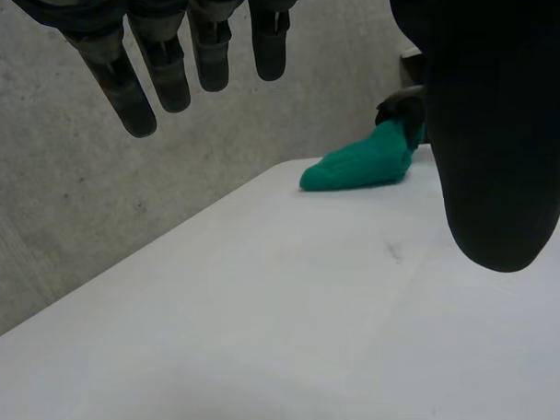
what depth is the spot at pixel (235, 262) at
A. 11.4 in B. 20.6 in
B. 20.6 in
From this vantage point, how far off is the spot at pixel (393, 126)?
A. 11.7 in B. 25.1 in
B. 25.1 in
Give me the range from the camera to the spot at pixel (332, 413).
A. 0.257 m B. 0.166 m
A. 0.257 m
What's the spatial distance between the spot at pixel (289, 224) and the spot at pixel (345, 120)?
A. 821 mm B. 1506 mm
A. 821 mm
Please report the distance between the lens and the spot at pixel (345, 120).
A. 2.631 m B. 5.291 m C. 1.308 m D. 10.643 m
C. 1.308 m
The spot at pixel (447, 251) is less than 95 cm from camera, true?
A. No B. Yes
B. Yes
